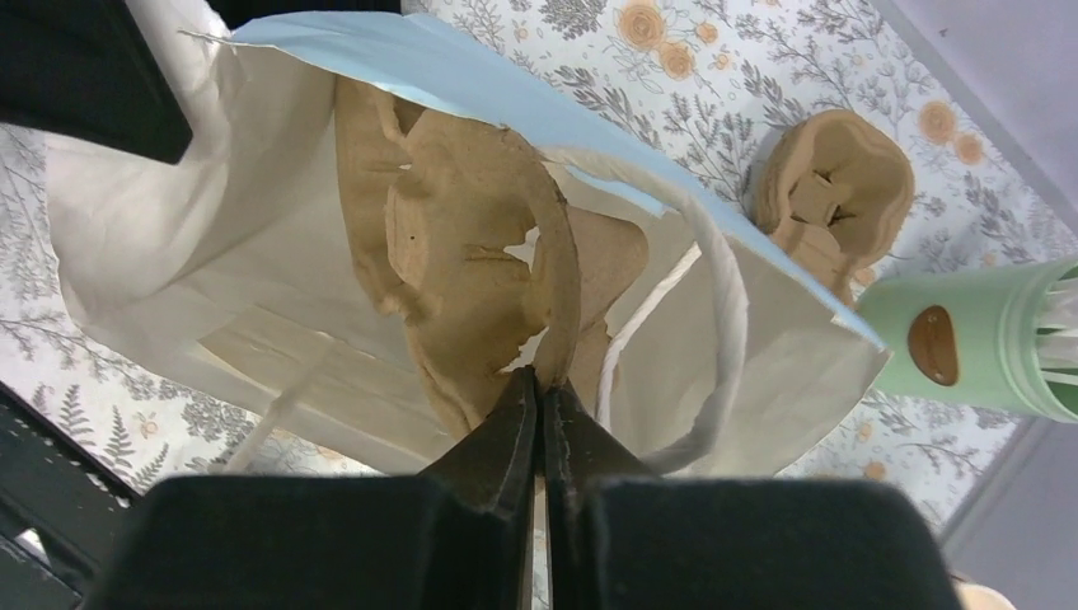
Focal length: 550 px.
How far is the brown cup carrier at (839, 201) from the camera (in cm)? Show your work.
Actual span ≈ 11.1 cm
Edge pixels: (771, 155), (894, 238)
Span in pixels = √((894 - 771)² + (238 - 155)²) = 148 px
Distance from the camera = focal length · actual span / span in pixels = 550 · 11.1 / 148 = 41.2 cm
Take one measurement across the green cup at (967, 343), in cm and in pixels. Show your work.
Actual span ≈ 9.6 cm
Edge pixels: (967, 271), (967, 403)
Span in pixels = 403 - 271 = 132 px
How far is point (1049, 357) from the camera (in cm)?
32.5
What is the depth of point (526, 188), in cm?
13.2
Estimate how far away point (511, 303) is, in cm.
16.1
